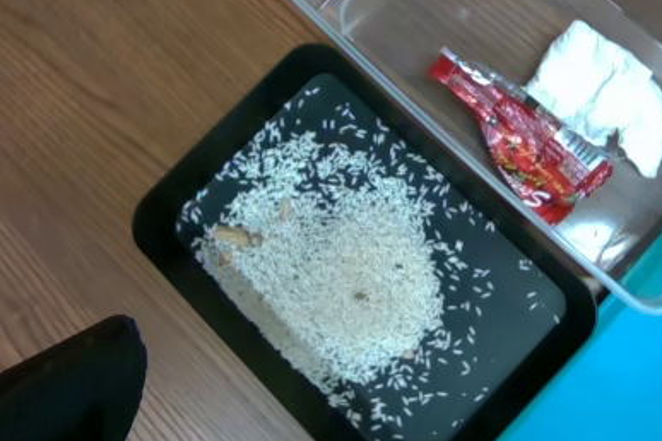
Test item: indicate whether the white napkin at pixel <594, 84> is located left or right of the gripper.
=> right
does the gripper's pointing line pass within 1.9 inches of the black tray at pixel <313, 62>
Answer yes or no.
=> no
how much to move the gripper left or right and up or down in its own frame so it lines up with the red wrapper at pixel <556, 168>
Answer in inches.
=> 3.7 to the right and 3.8 down
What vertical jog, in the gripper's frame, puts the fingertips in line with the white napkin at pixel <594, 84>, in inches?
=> 2.0 down
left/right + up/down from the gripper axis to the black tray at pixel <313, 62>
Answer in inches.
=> 2.9 to the left and 2.0 down
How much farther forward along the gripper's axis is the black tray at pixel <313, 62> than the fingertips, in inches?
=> 13.1
